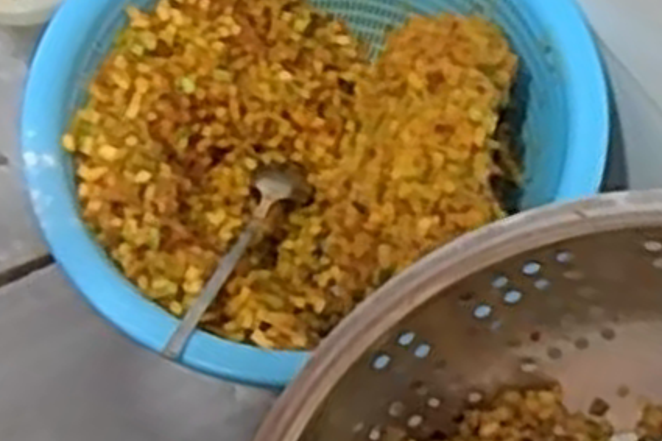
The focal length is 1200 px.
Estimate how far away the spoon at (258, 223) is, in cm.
69.0
